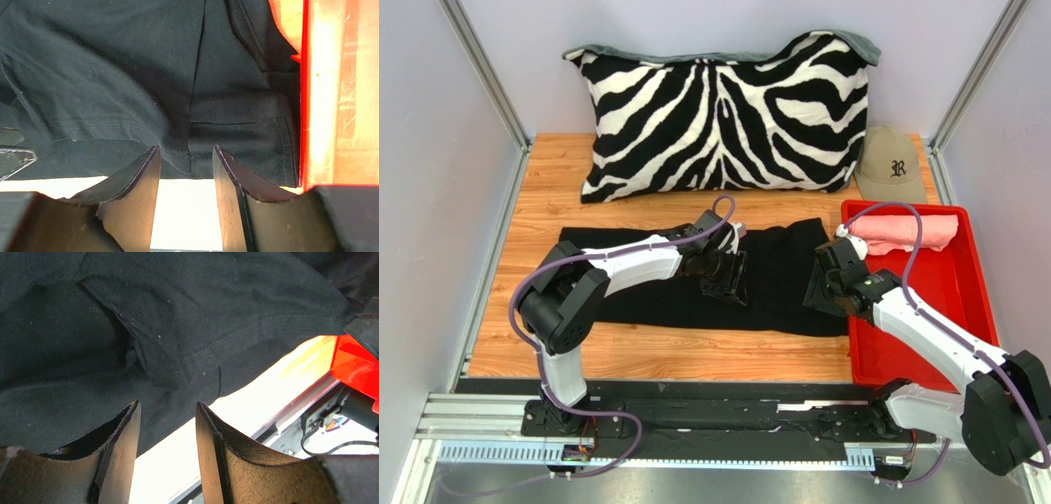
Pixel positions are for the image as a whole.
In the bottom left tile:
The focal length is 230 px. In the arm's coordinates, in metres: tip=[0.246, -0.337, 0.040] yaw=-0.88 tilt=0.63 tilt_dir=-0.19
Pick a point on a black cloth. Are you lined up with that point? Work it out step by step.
Black cloth: pixel (162, 339)
Going straight down, the gripper lands at: (149, 389)
Offset right in the picture ≈ 0.003 m
Offset up in the picture ≈ 0.041 m
Picture right, in the arm's axes = (cos(yaw), sin(yaw)) = (cos(-0.88), sin(-0.88)) = (0.637, -0.771)
Picture up, in the arm's axes = (-sin(yaw), cos(yaw)) = (0.771, 0.637)
Move = offset right × picture right + offset up × picture up = 0.003 × (0.637, -0.771) + 0.041 × (0.771, 0.637) = (0.034, 0.024) m
Goal = tip + move = (0.246, -0.337) + (0.034, 0.024) = (0.280, -0.313) m
Distance to move = √(0.034² + 0.024²) = 0.042 m
Lined up (within 0.02 m)? 0.042 ≥ 0.02, so no
